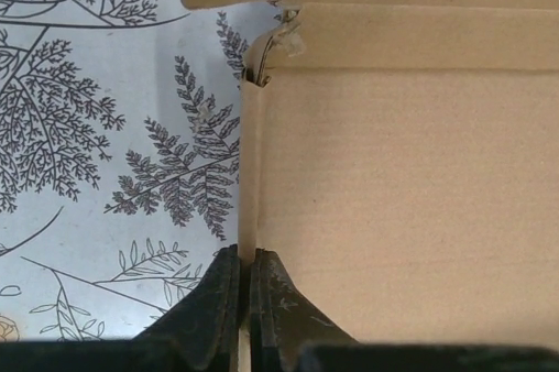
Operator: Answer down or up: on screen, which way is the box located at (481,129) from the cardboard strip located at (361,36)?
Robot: down
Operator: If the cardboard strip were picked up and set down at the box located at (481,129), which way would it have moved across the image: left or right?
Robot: right
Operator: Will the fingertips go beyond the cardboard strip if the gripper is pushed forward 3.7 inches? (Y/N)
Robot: Y
